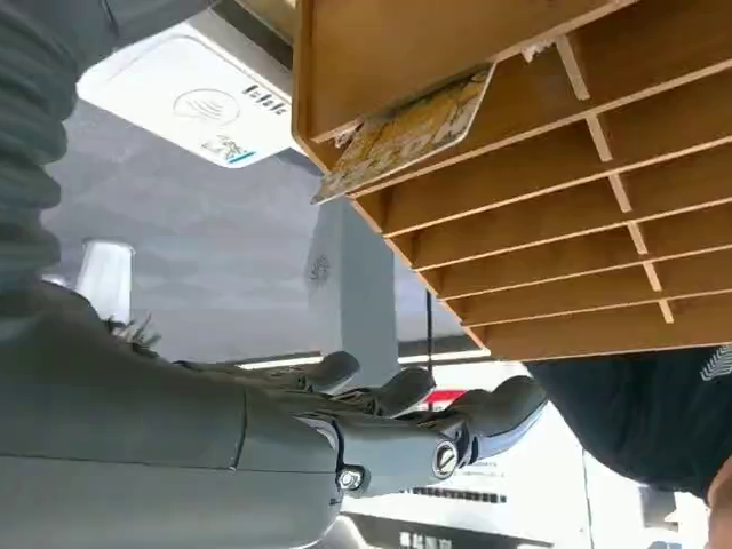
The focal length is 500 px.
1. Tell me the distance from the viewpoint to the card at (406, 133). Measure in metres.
Around 0.144 m
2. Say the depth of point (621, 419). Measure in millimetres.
Around 669 mm
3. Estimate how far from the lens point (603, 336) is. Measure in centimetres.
Around 23.7 cm
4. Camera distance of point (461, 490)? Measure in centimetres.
Around 545.6 cm
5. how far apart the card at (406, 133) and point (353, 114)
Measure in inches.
Around 1.5 in
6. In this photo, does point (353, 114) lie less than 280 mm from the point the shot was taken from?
Yes
